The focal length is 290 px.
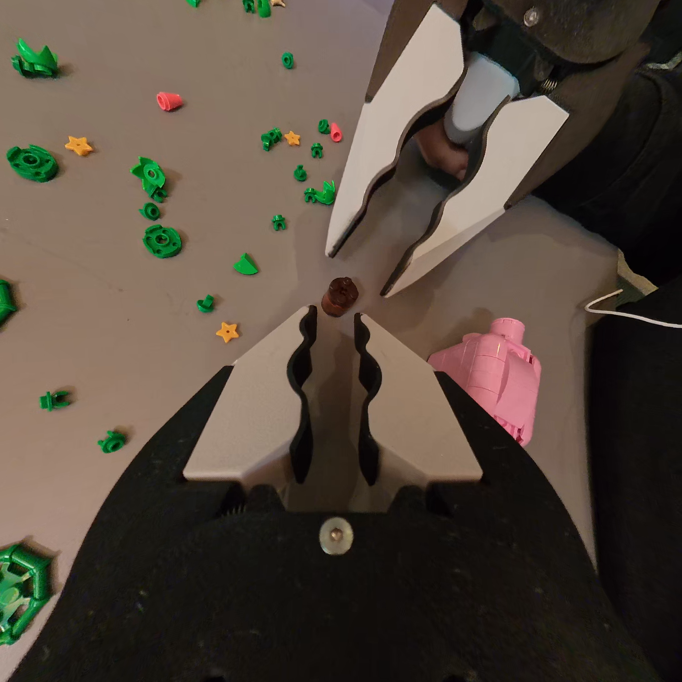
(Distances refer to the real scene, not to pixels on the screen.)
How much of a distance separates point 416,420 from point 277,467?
0.123ft

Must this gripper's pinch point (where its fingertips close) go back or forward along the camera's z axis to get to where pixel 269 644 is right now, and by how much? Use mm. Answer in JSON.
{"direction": "back", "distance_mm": 114}

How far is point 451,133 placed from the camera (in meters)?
0.159

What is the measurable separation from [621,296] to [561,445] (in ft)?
0.589

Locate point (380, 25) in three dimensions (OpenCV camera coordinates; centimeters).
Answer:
(3.4, -27.4, 24.9)

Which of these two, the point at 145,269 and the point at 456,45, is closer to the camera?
the point at 456,45

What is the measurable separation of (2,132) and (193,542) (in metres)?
0.202

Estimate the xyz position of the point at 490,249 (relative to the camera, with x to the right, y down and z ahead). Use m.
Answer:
(0.115, -0.070, 0.220)

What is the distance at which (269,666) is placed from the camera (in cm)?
3.7

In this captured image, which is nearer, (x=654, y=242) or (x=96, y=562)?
(x=96, y=562)

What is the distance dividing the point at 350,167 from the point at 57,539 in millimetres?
185

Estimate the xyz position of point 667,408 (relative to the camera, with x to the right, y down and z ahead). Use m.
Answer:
(0.200, 0.041, 0.175)

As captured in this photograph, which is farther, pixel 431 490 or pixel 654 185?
pixel 654 185

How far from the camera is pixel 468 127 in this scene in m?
0.149

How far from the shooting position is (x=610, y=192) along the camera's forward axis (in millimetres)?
244

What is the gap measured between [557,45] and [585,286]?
0.200 meters

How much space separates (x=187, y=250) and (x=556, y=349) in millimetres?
254

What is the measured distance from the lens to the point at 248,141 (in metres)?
0.175

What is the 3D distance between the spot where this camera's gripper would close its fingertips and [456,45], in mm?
118

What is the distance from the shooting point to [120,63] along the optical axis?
0.525 feet

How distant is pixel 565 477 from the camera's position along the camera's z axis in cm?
18.5

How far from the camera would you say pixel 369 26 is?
24.4cm

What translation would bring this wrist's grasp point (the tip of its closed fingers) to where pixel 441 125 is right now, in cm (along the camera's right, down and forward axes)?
(5.9, -11.1, 1.4)

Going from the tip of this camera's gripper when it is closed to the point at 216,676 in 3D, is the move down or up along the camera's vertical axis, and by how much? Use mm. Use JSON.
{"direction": "down", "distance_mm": 58}

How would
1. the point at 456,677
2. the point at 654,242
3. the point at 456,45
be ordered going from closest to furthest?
the point at 456,677 → the point at 456,45 → the point at 654,242

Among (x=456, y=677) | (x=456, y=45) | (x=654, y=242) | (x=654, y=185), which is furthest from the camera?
(x=654, y=242)

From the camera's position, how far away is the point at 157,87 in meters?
0.164
